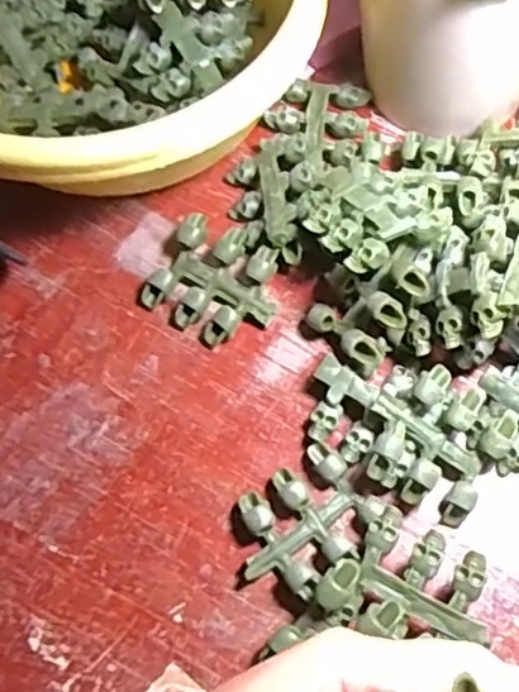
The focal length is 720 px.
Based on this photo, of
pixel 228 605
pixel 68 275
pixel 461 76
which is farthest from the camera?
pixel 68 275

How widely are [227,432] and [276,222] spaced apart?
0.106 meters

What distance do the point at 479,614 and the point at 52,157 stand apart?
268mm

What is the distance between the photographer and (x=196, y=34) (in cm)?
38.6

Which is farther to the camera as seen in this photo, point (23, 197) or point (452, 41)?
point (23, 197)

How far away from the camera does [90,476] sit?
0.349 metres

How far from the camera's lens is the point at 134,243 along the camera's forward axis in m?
0.396

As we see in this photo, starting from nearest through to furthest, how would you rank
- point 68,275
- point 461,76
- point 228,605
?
point 228,605
point 461,76
point 68,275

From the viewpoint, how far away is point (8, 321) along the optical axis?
0.384 metres

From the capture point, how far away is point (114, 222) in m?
0.403

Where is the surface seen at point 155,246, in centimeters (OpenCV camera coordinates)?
(-5.4, -5.3, 39.4)

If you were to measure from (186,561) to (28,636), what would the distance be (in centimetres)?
7.1

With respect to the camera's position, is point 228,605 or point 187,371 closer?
point 228,605

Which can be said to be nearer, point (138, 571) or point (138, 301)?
point (138, 571)

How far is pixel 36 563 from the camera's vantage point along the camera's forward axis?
336 millimetres

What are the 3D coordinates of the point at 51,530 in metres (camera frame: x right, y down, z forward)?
(-0.091, 0.083, 0.341)

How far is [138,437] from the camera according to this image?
1.160 feet

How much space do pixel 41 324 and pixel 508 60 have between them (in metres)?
0.272

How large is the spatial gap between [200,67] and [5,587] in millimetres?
264

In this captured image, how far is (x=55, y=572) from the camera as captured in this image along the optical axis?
33.4 centimetres

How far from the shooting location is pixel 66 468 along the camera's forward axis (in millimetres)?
353

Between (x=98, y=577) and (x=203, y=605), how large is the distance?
49 millimetres

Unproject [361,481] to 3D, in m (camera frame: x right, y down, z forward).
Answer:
(0.048, 0.062, 0.329)
